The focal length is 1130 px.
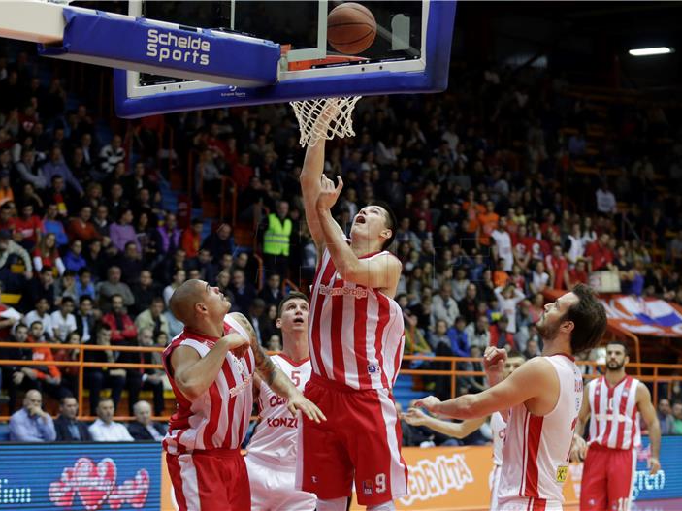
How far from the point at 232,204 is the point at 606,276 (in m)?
6.83

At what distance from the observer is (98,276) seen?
1262cm

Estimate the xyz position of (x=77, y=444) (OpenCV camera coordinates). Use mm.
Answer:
(-2428, 1741, 10355)

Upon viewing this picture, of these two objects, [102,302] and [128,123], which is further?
[128,123]

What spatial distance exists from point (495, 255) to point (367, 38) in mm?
9672

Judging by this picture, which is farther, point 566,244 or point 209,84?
point 566,244

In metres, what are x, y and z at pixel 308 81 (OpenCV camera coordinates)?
(-0.17, -0.92, 5.95)

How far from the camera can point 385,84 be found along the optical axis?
18.8 ft

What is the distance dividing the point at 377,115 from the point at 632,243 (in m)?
6.19

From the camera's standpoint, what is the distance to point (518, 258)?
1614 centimetres

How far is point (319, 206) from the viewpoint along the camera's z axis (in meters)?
5.51

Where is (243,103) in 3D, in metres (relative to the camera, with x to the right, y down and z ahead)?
(-0.53, -0.83, 6.11)

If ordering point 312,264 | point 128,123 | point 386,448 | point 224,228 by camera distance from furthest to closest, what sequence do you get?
point 128,123 → point 224,228 → point 312,264 → point 386,448

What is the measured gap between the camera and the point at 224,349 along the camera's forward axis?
219 inches

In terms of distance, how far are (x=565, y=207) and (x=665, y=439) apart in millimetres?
6604

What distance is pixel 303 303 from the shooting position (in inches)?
278

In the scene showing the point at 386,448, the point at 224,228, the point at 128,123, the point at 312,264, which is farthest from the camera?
the point at 128,123

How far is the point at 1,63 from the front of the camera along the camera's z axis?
1455cm

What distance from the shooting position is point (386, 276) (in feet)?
18.6

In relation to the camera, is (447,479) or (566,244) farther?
(566,244)

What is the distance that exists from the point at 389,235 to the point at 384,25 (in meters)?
1.14

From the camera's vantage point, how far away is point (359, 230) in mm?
5832

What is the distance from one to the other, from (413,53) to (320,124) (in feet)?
2.06
